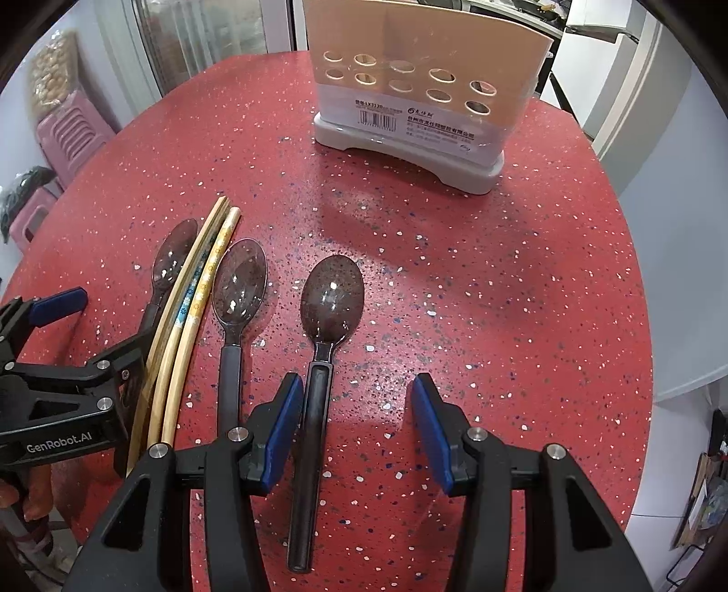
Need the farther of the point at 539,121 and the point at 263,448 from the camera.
the point at 539,121
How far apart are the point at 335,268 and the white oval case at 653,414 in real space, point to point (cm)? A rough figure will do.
white oval case not visible
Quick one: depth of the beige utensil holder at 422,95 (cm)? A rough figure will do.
about 13 cm
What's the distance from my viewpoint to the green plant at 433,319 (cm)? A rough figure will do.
no green plant visible
